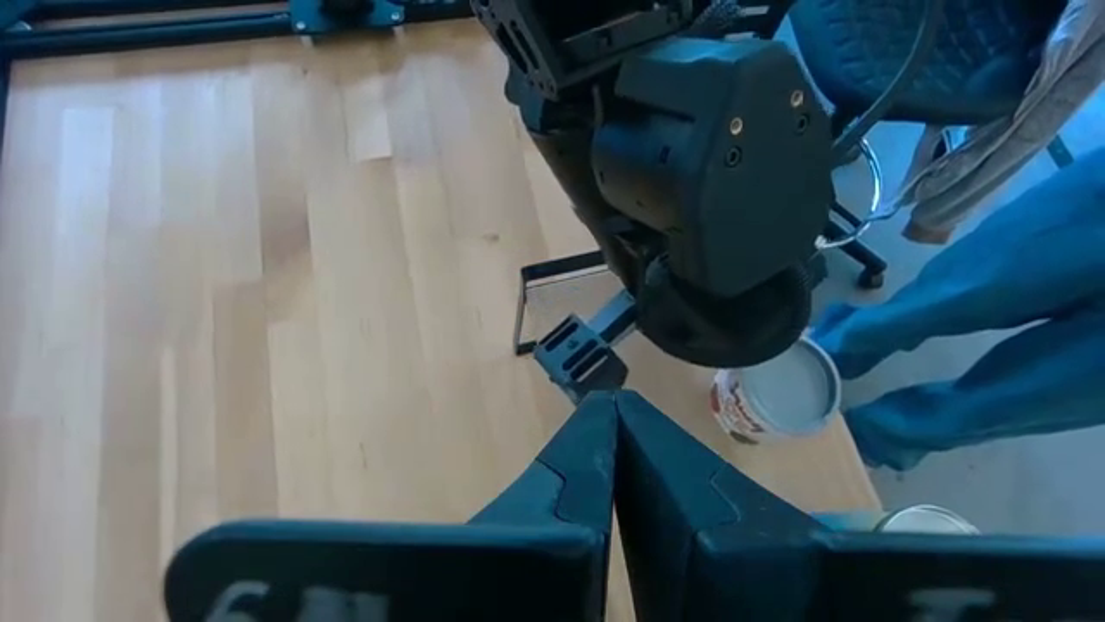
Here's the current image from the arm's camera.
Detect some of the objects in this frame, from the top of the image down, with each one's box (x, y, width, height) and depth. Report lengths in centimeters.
black office chair: [789, 0, 276, 289]; 96.2 cm
gray jacket: [881, 0, 224, 240]; 117.5 cm
metal can: [710, 337, 131, 107]; 34.7 cm

